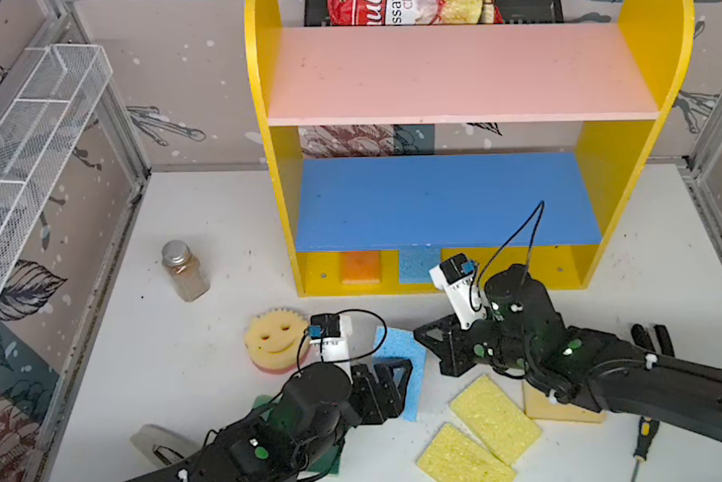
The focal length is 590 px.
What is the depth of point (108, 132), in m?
1.163
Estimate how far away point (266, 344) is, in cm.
94.1
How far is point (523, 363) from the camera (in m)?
0.697
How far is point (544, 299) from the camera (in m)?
0.663
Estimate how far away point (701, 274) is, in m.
1.060
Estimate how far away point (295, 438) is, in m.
0.619
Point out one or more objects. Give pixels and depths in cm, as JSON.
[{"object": "orange rectangular sponge", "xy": [359, 268], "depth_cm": 104.5}, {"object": "glass spice jar silver lid", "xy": [189, 277], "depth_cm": 98.3}, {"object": "black yellow screwdriver", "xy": [646, 434], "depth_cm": 85.4}, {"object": "yellow sponge", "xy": [486, 408], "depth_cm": 88.8}, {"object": "yellow sponge", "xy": [473, 474], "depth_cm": 82.7}]
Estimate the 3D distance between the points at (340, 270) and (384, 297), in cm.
9.4
